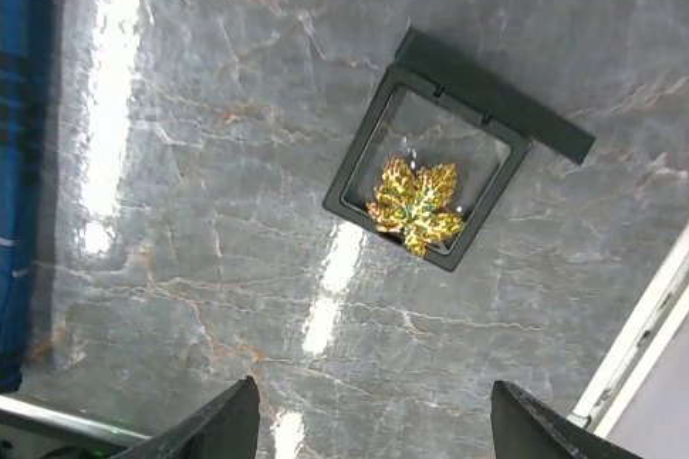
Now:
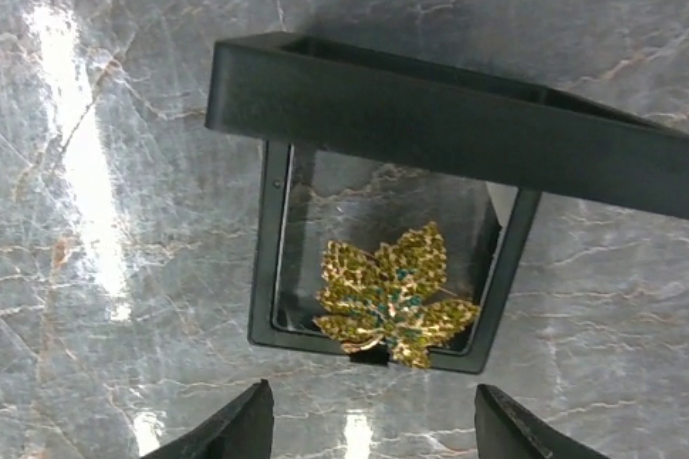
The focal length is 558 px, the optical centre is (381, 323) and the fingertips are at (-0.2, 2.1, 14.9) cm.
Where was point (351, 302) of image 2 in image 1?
[392, 198]
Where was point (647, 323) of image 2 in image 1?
[558, 275]
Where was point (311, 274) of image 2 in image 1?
[370, 178]
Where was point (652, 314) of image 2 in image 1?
[562, 271]
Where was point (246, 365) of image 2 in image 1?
[309, 227]
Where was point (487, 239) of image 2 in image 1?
[479, 188]
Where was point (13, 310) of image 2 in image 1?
[181, 143]
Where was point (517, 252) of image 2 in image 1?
[493, 201]
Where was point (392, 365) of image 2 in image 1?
[400, 252]
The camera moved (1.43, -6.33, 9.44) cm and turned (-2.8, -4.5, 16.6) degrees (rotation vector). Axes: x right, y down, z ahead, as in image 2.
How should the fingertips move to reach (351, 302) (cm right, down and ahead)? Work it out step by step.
Match in image 1: (392, 198)
Lens distortion: small
Corrected for the turn = (392, 198) rotated by (2.8, 4.5, -16.6) degrees = (395, 165)
Disparity in y = 165 - 302 = -137 px
Pixels from centre = 165 - 323 = -158 px
Depth = (focal length * move down - pixels from centre * move ahead) / disparity = (558 * (-6.33) - (-158) * 9.44) / (-137) = (-3532.14 - (-1491.52)) / (-137) = -2040.62 / (-137) = 14.9 cm
Right of the camera = (x - centre x) * depth / focal length = (351 - 381) * 14.9 / 558 = -0.8 cm
Down from the camera = (y - centre y) * depth / focal length = (302 - 323) * 14.9 / 558 = -0.6 cm
From the fingertips = (right, down, depth) - fingertips = (-0.8, -0.6, 14.9) - (-0.2, 2.1, 14.9) = (-0.6, -2.7, 0.0) cm
Between the fingers? no
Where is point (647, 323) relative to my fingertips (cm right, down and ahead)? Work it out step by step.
Match in image 1: (558, 275)
Lens distortion: small
Corrected for the turn = (558, 275) rotated by (2.8, 4.5, -16.6) degrees = (582, 189)
Disparity in y = 189 - 323 = -134 px
Pixels from centre = 189 - 323 = -134 px
Depth = (focal length * move down - pixels from centre * move ahead) / disparity = (558 * (-6.33) - (-134) * 9.44) / (-134) = (-3532.14 - (-1264.96)) / (-134) = -2267.18 / (-134) = 16.9 cm
Right of the camera = (x - centre x) * depth / focal length = (647 - 381) * 16.9 / 558 = 8.1 cm
Down from the camera = (y - centre y) * depth / focal length = (323 - 323) * 16.9 / 558 = 0.0 cm
From the fingertips = (right, down, depth) - fingertips = (8.1, 0.0, 16.9) - (-0.2, 2.1, 14.9) = (8.3, -2.1, 2.0) cm
Between the fingers? no
